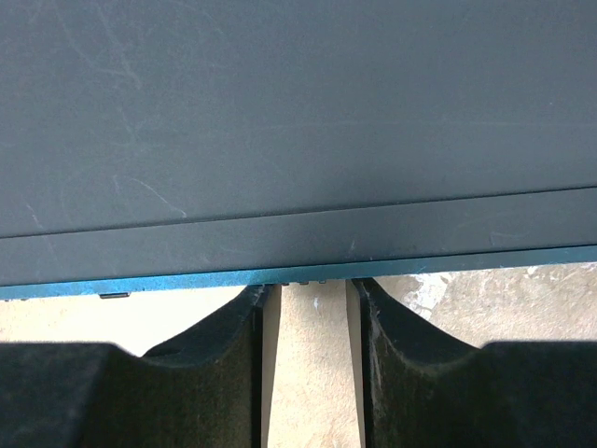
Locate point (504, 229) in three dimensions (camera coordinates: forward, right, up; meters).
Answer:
(0.104, 0.054, -0.001)

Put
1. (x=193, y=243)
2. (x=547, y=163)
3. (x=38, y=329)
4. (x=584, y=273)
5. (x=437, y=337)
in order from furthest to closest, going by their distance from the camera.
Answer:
(x=38, y=329)
(x=584, y=273)
(x=193, y=243)
(x=547, y=163)
(x=437, y=337)

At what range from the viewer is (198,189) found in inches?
4.49

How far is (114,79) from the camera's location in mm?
110

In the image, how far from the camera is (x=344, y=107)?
0.103 metres

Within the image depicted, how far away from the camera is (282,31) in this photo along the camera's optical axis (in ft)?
0.331

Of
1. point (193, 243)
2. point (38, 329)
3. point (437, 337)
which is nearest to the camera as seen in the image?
point (437, 337)

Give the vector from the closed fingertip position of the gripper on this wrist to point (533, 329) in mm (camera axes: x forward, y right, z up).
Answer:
(6, 88, -13)

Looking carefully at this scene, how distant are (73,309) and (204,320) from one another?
0.120 metres

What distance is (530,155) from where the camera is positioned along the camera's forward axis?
0.323ft

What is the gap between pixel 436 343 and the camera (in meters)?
0.074

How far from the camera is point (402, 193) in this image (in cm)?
10.6

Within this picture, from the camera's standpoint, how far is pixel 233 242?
11.6cm

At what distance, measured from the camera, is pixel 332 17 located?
0.098m

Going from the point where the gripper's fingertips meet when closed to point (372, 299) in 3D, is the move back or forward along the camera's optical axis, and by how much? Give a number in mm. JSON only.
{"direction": "back", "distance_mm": 44}

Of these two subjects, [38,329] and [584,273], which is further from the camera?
[38,329]

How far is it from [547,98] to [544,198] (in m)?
0.025

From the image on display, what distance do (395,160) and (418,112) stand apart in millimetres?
13

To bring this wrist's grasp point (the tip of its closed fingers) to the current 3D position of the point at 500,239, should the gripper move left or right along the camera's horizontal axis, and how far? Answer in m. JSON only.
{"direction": "right", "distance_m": 0.048}

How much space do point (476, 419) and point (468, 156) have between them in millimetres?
78

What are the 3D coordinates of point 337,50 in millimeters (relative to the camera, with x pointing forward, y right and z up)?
(100, 10, 43)

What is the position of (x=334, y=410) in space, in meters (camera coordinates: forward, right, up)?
(0.176, 0.016, -0.082)

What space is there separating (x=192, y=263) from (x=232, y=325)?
1.46 inches

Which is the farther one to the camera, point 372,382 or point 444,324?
point 444,324

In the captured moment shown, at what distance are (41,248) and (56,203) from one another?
0.052ft

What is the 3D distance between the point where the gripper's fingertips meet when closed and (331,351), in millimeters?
35
